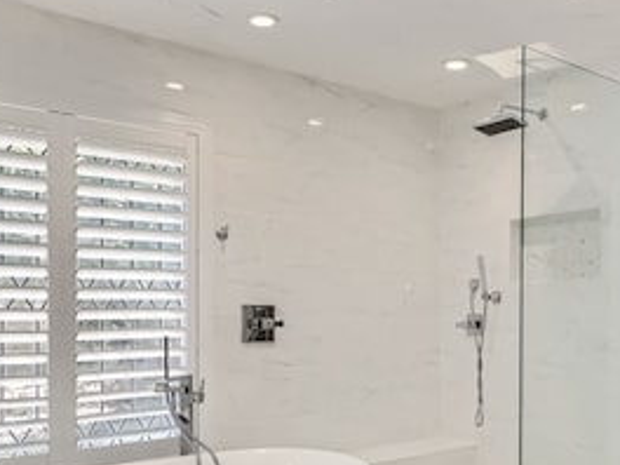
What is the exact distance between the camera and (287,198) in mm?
3542

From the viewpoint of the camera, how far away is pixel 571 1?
268cm

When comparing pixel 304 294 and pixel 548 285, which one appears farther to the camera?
pixel 304 294

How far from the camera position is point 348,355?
366 cm

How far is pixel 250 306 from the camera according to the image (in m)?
3.34

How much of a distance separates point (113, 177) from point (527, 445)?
2036mm

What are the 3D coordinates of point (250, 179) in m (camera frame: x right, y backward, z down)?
(-0.28, -3.43, -0.24)

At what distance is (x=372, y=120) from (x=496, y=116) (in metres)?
0.69

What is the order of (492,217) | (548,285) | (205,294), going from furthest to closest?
(492,217) → (205,294) → (548,285)

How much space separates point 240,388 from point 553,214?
1.66 meters

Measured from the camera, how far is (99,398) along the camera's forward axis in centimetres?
289

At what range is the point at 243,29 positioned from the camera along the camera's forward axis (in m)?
3.09

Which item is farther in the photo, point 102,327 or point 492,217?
point 492,217

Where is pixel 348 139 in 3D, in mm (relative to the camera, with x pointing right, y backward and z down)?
(229, -3804, -488)

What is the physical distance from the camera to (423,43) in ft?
10.4

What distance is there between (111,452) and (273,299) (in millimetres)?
1038

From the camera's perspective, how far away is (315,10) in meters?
2.87

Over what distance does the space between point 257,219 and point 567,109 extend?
5.05 feet

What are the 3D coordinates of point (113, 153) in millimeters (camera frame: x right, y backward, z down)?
(-820, -3074, -316)

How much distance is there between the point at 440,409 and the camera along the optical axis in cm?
398

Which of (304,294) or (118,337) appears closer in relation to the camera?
(118,337)

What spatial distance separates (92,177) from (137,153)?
225 mm

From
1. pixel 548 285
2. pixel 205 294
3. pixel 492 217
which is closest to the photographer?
pixel 548 285
